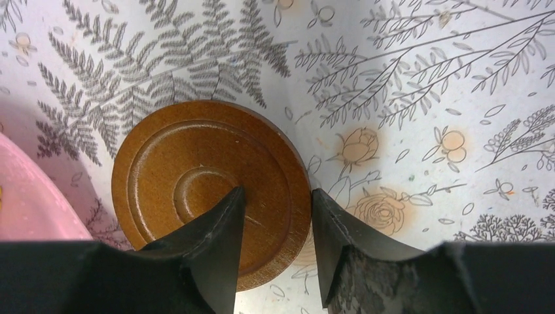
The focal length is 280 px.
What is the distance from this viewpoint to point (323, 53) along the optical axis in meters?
0.134

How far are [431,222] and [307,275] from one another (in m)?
0.075

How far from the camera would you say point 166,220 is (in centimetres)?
15.6

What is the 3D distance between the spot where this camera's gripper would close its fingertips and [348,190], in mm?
37

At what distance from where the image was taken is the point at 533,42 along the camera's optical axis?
122 mm

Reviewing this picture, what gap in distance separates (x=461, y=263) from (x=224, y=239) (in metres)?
0.066

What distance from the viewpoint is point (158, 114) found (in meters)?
0.140

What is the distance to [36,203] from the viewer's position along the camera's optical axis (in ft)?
0.558

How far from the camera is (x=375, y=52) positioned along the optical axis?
0.428 ft

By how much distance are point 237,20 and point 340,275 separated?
0.120m

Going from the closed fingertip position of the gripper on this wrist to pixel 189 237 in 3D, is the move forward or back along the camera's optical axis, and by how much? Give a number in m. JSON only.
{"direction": "back", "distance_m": 0.067}

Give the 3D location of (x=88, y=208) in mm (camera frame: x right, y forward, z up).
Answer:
(-118, 173, -30)

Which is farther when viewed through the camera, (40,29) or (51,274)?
(40,29)

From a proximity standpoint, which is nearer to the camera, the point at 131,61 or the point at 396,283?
the point at 396,283

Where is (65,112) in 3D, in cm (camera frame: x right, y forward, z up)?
(-12.1, 15.8, 2.7)

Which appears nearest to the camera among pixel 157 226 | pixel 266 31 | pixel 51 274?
pixel 51 274

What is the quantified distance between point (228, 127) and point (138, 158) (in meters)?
0.052

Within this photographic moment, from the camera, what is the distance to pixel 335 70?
5.31 inches

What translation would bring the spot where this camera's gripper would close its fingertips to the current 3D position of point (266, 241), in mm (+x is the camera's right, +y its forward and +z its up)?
(-6, 1, -25)

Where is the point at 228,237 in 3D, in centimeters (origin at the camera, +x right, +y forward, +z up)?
(-1.6, 8.9, -2.4)

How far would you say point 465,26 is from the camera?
12.3 centimetres

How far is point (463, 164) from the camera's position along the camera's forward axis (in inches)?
5.46

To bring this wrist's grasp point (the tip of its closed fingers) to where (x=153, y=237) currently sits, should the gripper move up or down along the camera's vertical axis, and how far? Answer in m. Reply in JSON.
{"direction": "down", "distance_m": 0.025}

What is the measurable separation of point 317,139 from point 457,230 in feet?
0.290

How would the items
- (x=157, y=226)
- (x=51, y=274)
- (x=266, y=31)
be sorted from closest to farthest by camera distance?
(x=51, y=274)
(x=266, y=31)
(x=157, y=226)

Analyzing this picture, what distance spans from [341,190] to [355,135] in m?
0.030

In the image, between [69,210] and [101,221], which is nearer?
[69,210]
